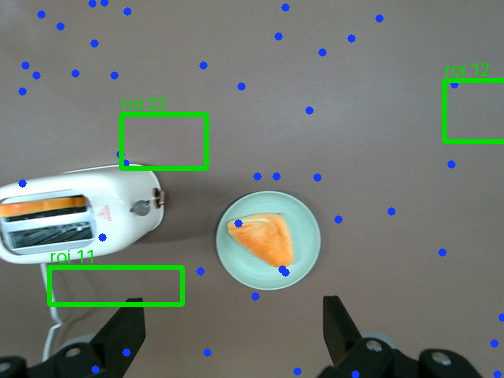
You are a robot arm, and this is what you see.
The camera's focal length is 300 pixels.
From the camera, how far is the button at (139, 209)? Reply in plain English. 0.456 m.
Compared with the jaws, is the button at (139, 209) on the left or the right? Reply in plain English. Should be left.
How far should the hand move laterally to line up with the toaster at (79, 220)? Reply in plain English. Just about 0.257 m to the left.
